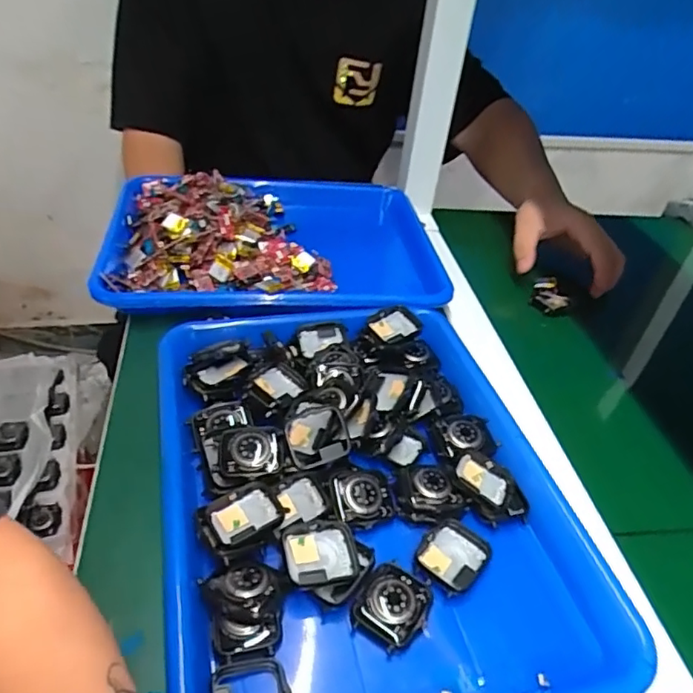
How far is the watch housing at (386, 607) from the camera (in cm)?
32.3
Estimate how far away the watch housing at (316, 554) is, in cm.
33.6
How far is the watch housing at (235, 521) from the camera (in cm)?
34.9
